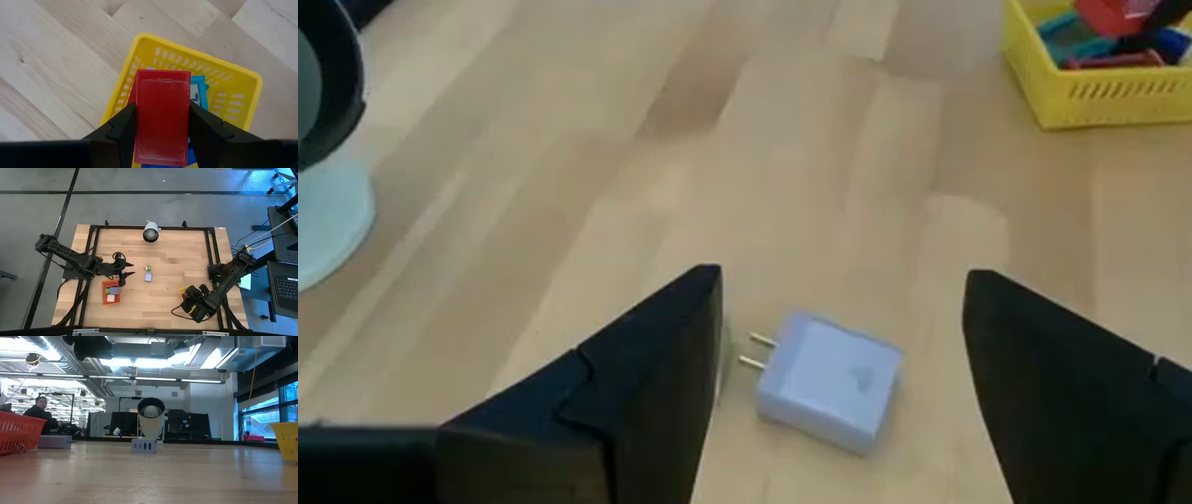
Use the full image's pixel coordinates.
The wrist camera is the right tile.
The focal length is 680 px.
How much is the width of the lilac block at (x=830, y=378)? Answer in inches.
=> 2.3 in
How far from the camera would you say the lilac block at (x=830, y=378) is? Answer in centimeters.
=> 29.9 cm
